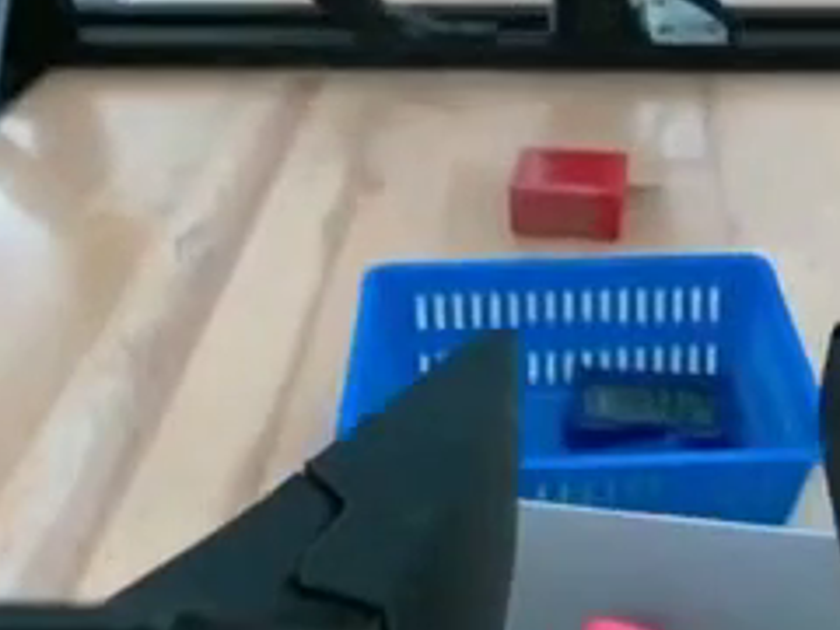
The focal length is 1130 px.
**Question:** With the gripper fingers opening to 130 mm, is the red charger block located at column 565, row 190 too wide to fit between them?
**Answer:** nope

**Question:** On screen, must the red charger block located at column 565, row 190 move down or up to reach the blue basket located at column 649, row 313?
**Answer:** down

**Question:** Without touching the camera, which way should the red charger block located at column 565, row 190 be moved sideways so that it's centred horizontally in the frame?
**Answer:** left

